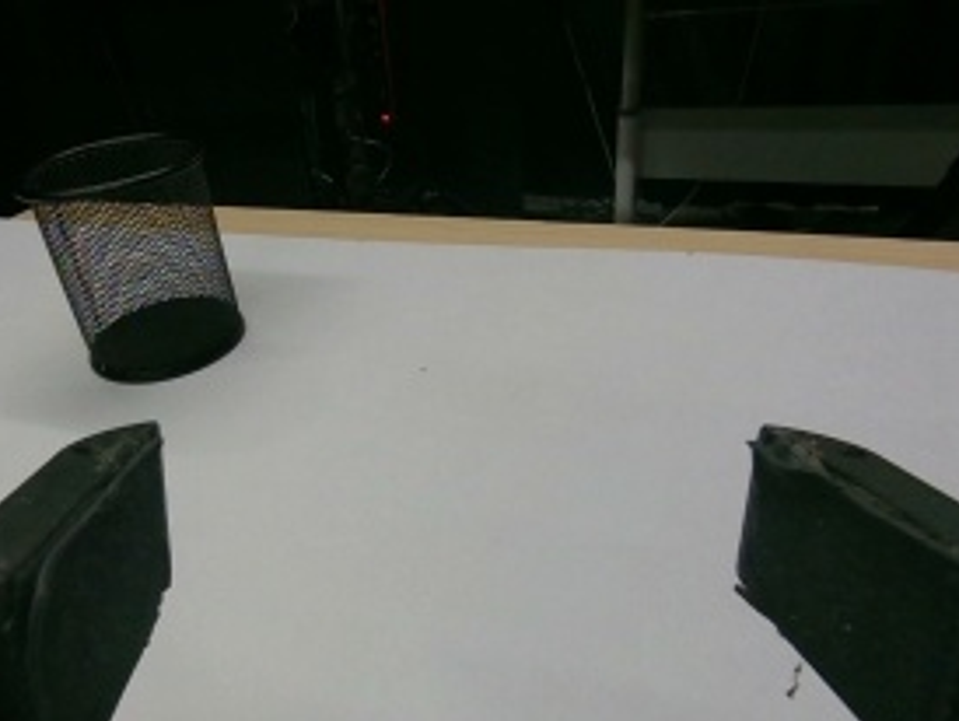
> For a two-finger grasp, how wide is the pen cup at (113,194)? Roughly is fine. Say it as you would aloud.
Seven centimetres.
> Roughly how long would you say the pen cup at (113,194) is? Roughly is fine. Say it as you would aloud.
Thirteen centimetres.
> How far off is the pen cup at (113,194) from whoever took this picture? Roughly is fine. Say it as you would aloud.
Thirty-two centimetres.
